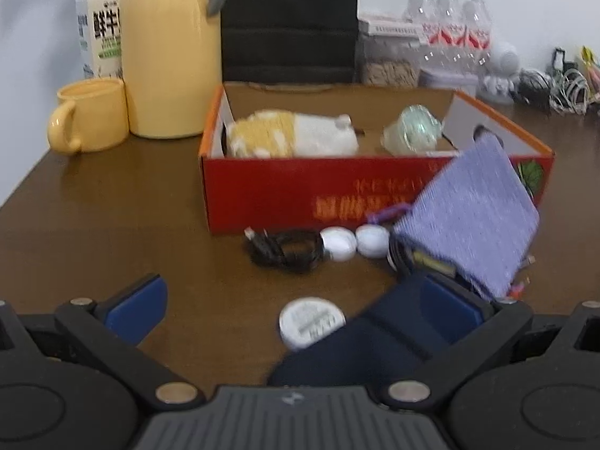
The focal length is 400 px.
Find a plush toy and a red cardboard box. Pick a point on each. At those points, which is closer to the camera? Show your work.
Plush toy: at (265, 134), depth ~ 37.4 cm
Red cardboard box: at (247, 191), depth ~ 30.6 cm
Compare the depths: 30.6 < 37.4
Closer: red cardboard box
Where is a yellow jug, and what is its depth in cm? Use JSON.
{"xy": [170, 4], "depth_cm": 43.7}
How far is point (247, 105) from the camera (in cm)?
50.4
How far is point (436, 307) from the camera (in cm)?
12.0
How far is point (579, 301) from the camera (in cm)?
24.9
